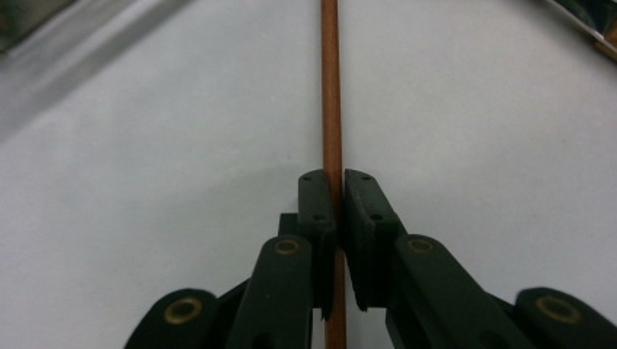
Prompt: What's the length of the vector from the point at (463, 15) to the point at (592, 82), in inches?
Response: approx 2.1 inches

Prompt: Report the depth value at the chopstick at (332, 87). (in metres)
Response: Somewhere near 0.112 metres.

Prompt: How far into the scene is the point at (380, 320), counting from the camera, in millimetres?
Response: The point at (380, 320) sits about 102 millimetres away.

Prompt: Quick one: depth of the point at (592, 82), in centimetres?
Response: I'd estimate 11.4 centimetres.

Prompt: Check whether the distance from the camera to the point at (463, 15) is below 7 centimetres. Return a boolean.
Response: False

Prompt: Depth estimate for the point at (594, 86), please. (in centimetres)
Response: Roughly 11.4 centimetres from the viewpoint.

